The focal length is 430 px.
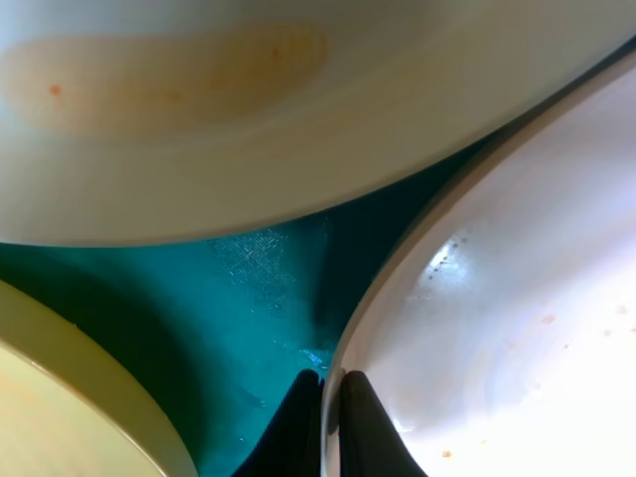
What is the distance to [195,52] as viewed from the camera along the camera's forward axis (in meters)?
0.068

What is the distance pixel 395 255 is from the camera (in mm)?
85

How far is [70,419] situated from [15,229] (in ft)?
0.232

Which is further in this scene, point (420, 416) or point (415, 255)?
point (420, 416)

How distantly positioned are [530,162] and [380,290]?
37 mm

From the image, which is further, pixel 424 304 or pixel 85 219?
pixel 424 304

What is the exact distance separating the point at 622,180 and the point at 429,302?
0.042 metres

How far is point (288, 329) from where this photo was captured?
0.337ft

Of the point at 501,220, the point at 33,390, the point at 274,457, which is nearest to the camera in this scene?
the point at 274,457

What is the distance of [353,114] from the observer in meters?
0.064

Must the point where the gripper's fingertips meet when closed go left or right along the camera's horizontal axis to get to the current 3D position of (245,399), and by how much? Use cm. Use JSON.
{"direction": "left", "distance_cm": 2.2}

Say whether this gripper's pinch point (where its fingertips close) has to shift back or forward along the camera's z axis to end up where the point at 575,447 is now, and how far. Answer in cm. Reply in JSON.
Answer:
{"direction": "forward", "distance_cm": 2.3}

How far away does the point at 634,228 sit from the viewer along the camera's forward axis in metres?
0.081

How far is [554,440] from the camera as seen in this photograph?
11.6 centimetres

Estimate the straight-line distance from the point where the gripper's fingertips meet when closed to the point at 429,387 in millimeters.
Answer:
28

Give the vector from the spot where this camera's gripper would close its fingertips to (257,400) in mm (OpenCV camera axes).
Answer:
(-18, 10, 23)

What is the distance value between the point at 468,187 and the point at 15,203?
0.075 m

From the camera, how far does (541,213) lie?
0.261ft

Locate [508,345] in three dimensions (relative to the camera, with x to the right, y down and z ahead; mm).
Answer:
(44, 24, 97)

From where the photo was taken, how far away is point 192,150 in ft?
0.229

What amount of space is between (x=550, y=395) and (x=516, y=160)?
0.067m

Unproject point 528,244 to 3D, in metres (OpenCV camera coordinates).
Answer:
(0.042, 0.001, 0.084)

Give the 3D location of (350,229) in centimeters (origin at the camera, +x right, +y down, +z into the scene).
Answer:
(0.7, -0.2, 8.7)

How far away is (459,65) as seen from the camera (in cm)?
5.9

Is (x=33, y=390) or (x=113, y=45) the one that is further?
(x=33, y=390)

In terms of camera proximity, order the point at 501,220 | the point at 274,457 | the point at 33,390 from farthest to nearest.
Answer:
the point at 33,390
the point at 501,220
the point at 274,457

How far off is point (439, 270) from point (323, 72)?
45mm
